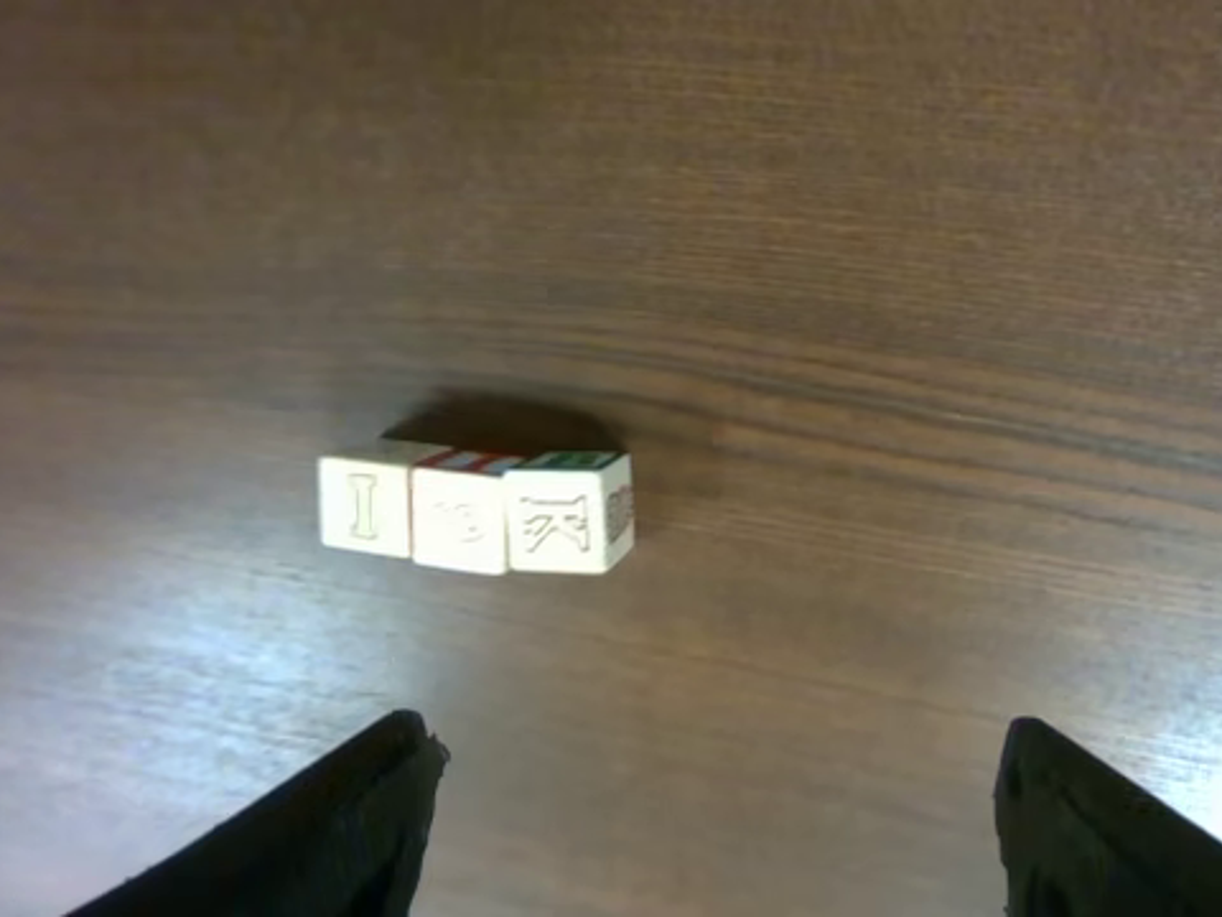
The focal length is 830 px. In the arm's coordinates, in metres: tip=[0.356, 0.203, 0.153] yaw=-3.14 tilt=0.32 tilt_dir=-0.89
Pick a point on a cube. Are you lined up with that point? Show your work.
Cube: pixel (568, 492)
Where the gripper would land: (820, 476)
Error right in the picture ≈ -0.068 m
Error up in the picture ≈ -0.003 m
Picture right, in the arm's axes = (cos(yaw), sin(yaw)) = (cos(-3.14), sin(-3.14)) = (-1.000, -0.002)
Picture up, in the arm's axes = (-sin(yaw), cos(yaw)) = (0.002, -1.000)
Move = error right × picture right + error up × picture up = -0.068 × (-1.000, -0.002) + (-0.003) × (0.002, -1.000) = (0.068, 0.003) m
Goal = tip + move = (0.356, 0.203) + (0.068, 0.003) = (0.424, 0.206) m
Length of the move = √(0.068² + 0.003²) = 0.068 m
Lined up (within 0.02 m)? 0.068 ≥ 0.02, so no
